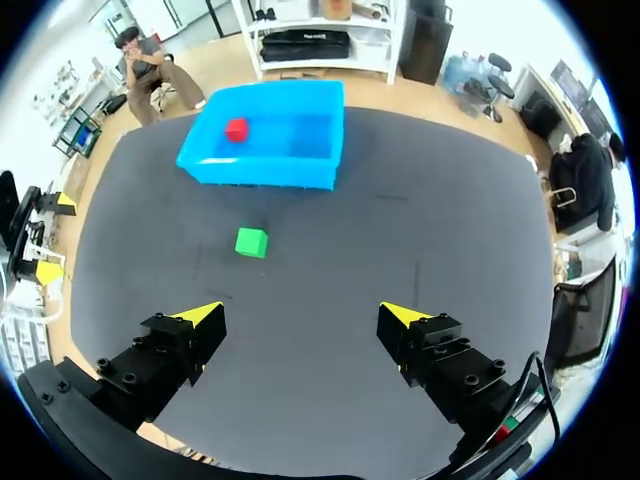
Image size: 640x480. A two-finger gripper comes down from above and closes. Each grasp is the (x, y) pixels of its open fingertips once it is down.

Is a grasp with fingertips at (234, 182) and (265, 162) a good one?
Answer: No

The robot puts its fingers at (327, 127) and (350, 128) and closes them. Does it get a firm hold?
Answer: Yes

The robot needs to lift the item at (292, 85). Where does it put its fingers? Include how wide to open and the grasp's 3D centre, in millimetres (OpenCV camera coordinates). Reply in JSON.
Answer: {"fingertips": [[321, 126], [354, 132]], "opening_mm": 48, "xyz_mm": [42, -146, 271]}

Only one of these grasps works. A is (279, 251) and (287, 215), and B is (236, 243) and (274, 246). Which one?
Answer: B

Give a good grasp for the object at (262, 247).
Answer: [[250, 265], [259, 225]]

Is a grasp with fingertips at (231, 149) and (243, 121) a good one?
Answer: Yes

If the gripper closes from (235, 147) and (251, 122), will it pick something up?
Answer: Yes

